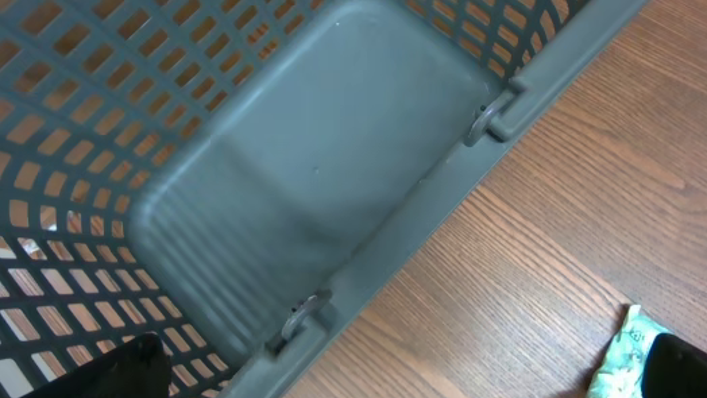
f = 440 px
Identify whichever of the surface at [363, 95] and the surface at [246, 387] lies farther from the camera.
The surface at [363, 95].

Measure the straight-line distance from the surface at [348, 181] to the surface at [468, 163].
28.1 cm.

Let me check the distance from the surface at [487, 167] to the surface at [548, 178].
29.5 cm.

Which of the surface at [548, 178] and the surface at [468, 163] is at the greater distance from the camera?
The surface at [548, 178].

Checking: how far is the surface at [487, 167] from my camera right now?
15.2 cm.

